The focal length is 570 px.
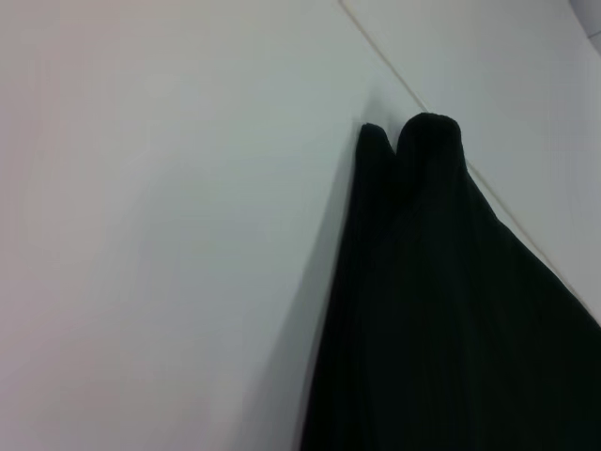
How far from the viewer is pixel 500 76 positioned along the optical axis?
1.614 feet

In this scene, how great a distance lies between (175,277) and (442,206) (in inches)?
6.19

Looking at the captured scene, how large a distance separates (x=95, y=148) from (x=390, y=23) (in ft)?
0.798

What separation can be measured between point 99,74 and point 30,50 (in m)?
0.022

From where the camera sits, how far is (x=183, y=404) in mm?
171

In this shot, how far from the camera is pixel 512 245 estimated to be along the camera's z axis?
14.82 inches

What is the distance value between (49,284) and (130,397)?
0.126 ft

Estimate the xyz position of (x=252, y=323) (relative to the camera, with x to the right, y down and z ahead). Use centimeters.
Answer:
(-1.5, 3.3, 20.1)

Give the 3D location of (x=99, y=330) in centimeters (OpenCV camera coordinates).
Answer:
(-5.4, 2.8, 15.9)

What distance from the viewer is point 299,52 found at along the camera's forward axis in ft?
0.910

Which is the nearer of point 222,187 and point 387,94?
point 222,187

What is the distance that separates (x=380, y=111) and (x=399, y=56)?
0.183 feet

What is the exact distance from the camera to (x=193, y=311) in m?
0.184

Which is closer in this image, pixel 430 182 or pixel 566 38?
pixel 430 182

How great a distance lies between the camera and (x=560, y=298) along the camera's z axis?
1.332ft

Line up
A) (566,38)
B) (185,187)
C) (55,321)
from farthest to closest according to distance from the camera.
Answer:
(566,38), (185,187), (55,321)

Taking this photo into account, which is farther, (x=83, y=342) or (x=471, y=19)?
(x=471, y=19)

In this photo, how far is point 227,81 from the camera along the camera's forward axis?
0.232 m

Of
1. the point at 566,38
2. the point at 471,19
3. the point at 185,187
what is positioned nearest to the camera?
the point at 185,187

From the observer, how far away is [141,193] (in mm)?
183

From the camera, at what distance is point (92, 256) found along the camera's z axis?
0.538ft

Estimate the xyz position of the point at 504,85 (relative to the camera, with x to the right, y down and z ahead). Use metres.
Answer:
(0.180, -0.123, 0.493)

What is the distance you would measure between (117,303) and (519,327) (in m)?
0.268
